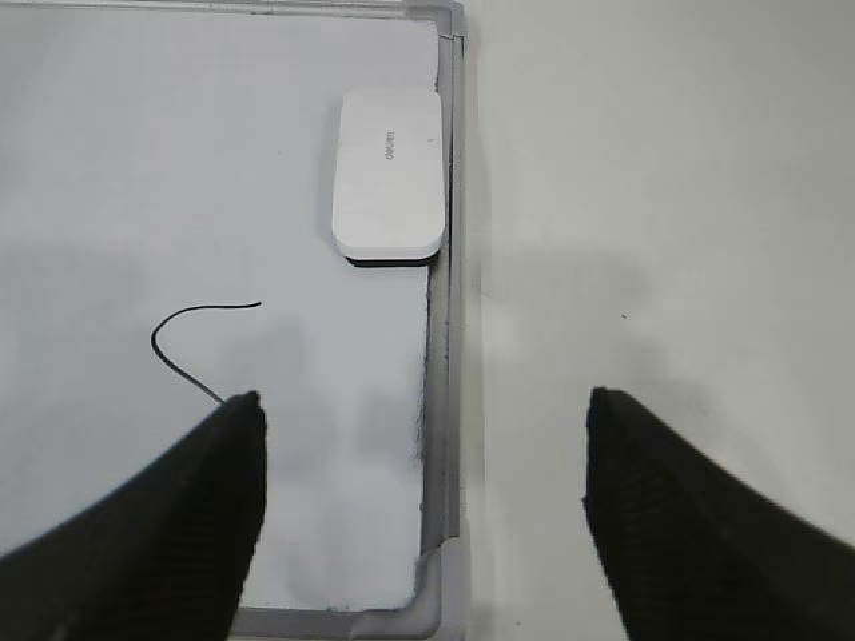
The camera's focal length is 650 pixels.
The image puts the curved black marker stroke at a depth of 0.34 m.
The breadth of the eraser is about 0.06 m.
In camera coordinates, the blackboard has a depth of 0.41 m.
